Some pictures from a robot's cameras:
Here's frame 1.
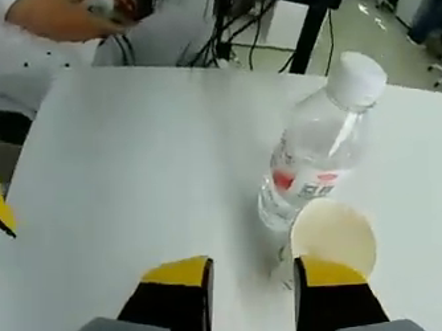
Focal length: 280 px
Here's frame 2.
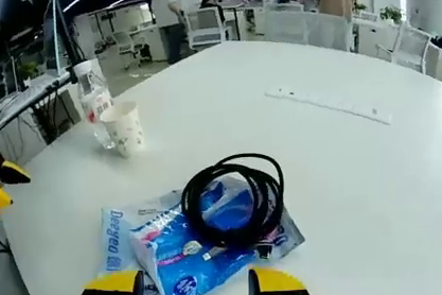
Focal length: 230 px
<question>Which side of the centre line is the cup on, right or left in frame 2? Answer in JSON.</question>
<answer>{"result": "left"}</answer>
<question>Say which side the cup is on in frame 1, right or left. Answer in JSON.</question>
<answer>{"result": "right"}</answer>
